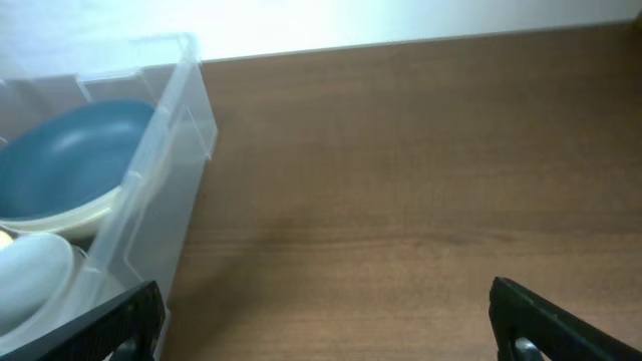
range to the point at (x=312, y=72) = 0.572 m.
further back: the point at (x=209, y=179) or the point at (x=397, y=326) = The point at (x=209, y=179).
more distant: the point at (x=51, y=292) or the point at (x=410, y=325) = The point at (x=410, y=325).
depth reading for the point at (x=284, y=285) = 0.327 m.
